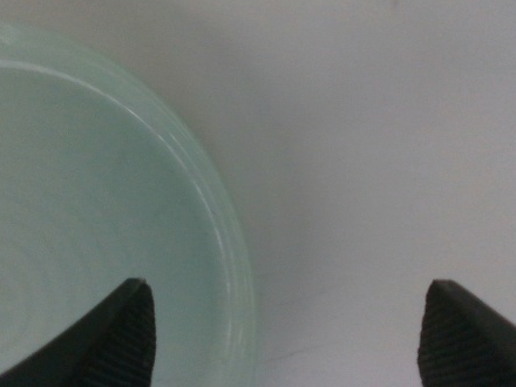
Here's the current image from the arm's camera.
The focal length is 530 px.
**Question:** Based on this wrist cam shot, is the mint green bowl located at (x=55, y=192) left of where the TCP is now?
**Answer:** Yes.

**Question:** How far forward, along the gripper's axis, is the mint green bowl located at (x=55, y=192) from the tips of the jaws? Use cm.
**Answer:** 7.0

